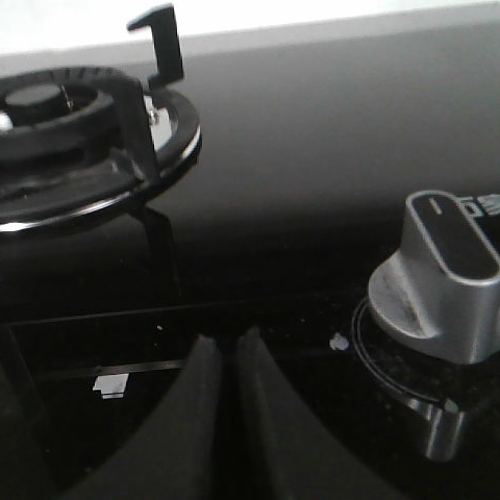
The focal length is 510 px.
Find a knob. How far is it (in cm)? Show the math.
Pixel: (444, 299)
Edges: (422, 351), (478, 228)
Apparent span = sqrt((478 - 422)^2 + (351 - 228)^2) = 135 px
Real span ≈ 3.6 cm
Depth = focal length * real span / apparent span = 510 * 3.6 / 135 = 13.6 cm
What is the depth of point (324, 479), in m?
0.07
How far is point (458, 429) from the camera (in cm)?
13.4
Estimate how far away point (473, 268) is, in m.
0.13
